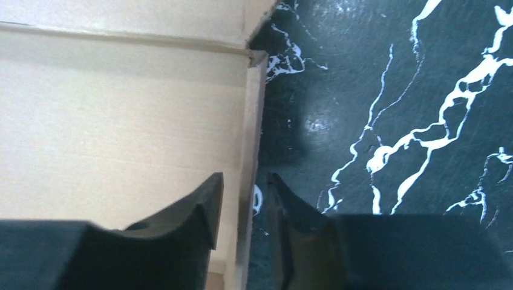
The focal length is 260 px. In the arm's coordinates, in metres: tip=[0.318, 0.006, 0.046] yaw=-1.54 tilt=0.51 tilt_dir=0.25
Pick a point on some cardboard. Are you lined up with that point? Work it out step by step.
Cardboard: pixel (132, 84)
Going straight down, the gripper lands at: (248, 161)
Error right in the image ≈ -0.073 m
Error up in the image ≈ 0.048 m
Image right, in the arm's axes = (cos(yaw), sin(yaw)) = (cos(-1.54), sin(-1.54)) = (0.031, -1.000)
Image up, in the arm's axes = (-sin(yaw), cos(yaw)) = (1.000, 0.031)
Move = error right × image right + error up × image up = -0.073 × (0.031, -1.000) + 0.048 × (1.000, 0.031) = (0.046, 0.074) m
Target = tip + move = (0.318, 0.006) + (0.046, 0.074) = (0.364, 0.080) m
Distance to move = √(0.046² + 0.074²) = 0.087 m
Lined up (within 0.02 m)? 0.087 ≥ 0.02, so no
